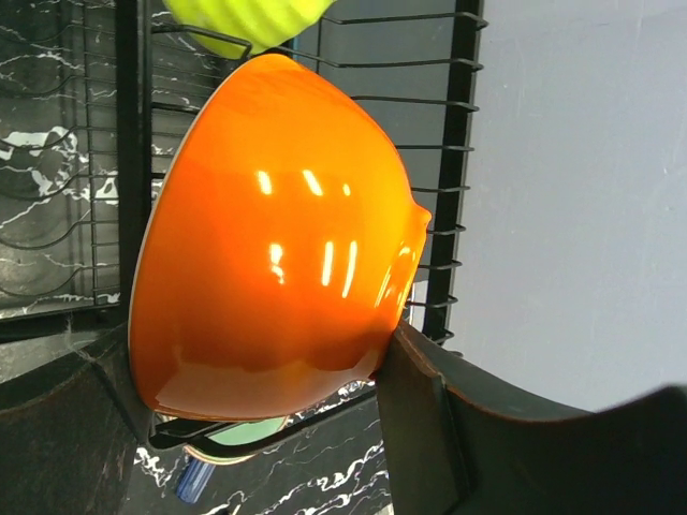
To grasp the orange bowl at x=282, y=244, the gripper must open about 6.4cm.
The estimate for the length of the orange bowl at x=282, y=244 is 9.2cm.
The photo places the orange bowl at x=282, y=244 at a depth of 10.2cm.
